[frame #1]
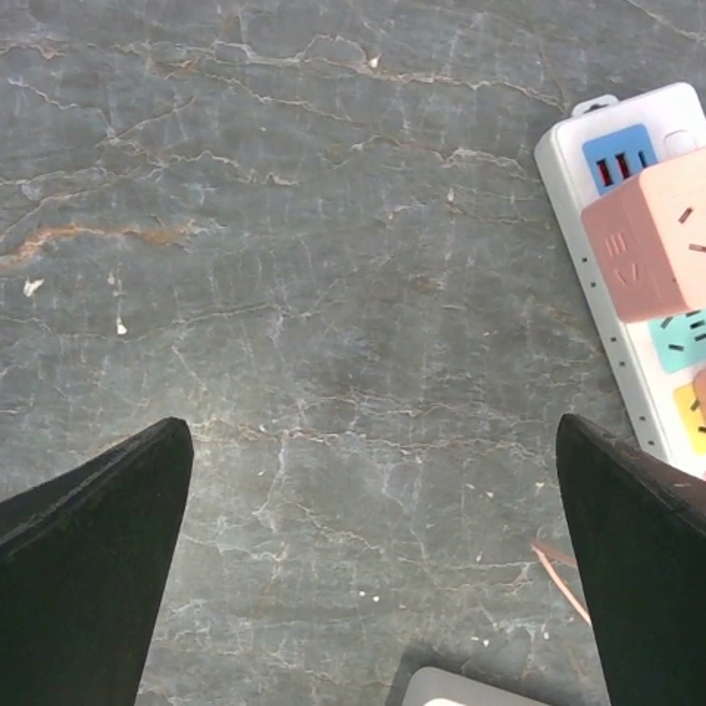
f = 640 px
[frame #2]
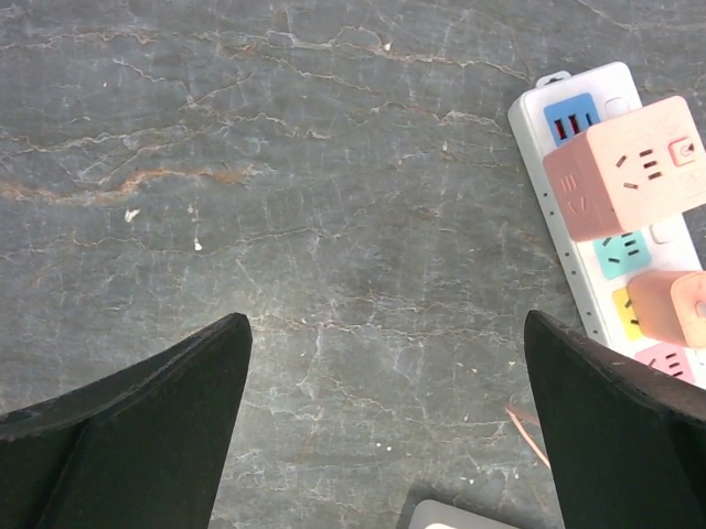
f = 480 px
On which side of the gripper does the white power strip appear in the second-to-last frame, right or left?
right
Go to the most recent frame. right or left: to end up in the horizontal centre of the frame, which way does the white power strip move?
left
